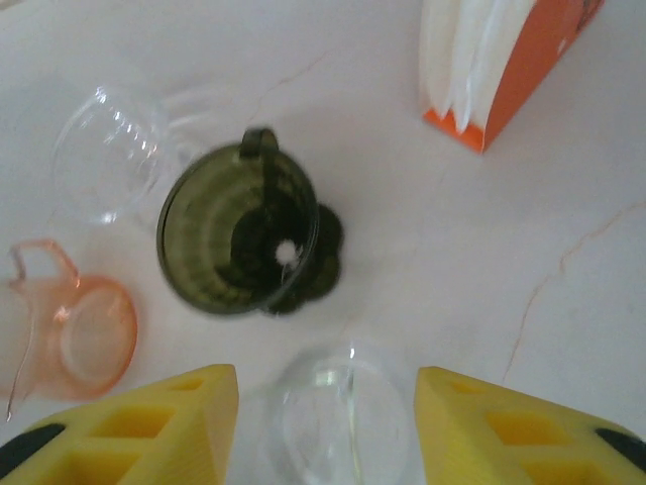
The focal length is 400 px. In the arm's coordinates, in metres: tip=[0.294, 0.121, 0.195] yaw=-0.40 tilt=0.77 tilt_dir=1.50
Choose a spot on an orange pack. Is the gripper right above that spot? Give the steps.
Orange pack: at (555, 22)
Going straight down, the gripper lands at: (408, 360)
Gap right in the picture ≈ 0.098 m
Gap up in the picture ≈ 0.187 m
Picture right, in the arm's axes = (cos(yaw), sin(yaw)) = (cos(-0.40), sin(-0.40)) = (0.921, -0.389)
Picture up, in the arm's axes = (-sin(yaw), cos(yaw)) = (0.389, 0.921)
Move = gap right · picture right + gap up · picture up = 0.098 · (0.921, -0.389) + 0.187 · (0.389, 0.921) = (0.163, 0.134) m
New position = tip + move = (0.294, 0.121) + (0.163, 0.134) = (0.457, 0.255) m
Distance to move = √(0.163² + 0.134²) = 0.211 m
Lined up (within 0.02 m)? 0.211 ≥ 0.02, so no
